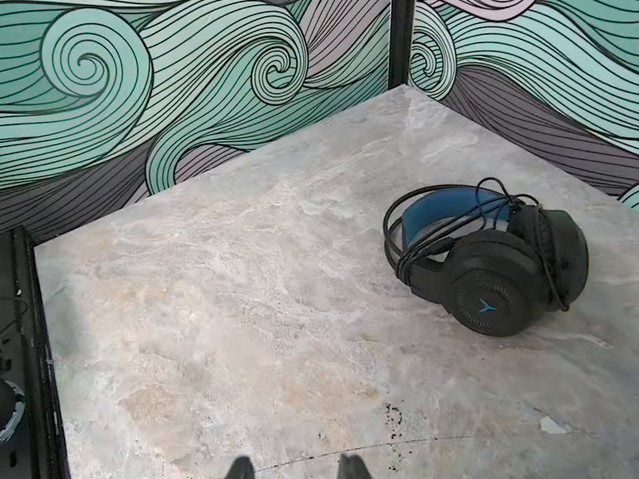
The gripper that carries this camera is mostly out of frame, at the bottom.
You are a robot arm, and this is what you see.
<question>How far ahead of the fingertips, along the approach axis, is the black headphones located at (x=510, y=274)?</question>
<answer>Roughly 26.5 centimeters</answer>
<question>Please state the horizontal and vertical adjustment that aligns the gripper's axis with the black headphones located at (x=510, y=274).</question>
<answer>20.1 centimeters to the right / 11.2 centimeters down</answer>
